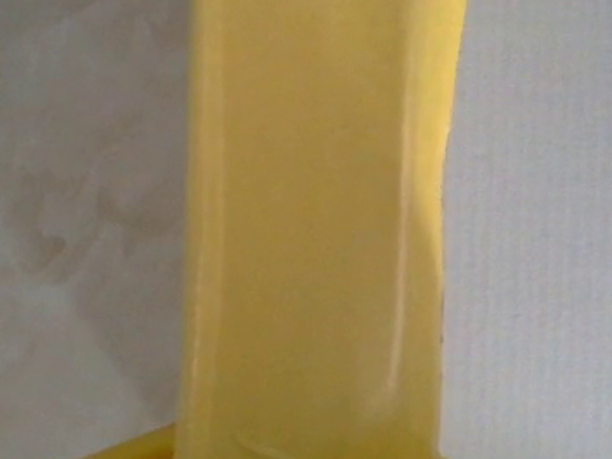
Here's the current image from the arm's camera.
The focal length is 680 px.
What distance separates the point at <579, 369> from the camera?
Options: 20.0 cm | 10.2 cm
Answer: 20.0 cm
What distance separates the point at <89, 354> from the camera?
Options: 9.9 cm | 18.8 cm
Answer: 18.8 cm
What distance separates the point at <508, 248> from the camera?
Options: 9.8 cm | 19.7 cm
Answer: 19.7 cm
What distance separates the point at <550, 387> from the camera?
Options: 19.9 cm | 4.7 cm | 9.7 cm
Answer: 19.9 cm
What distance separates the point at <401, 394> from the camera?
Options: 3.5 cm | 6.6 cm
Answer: 6.6 cm
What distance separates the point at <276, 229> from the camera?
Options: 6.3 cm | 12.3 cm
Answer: 6.3 cm
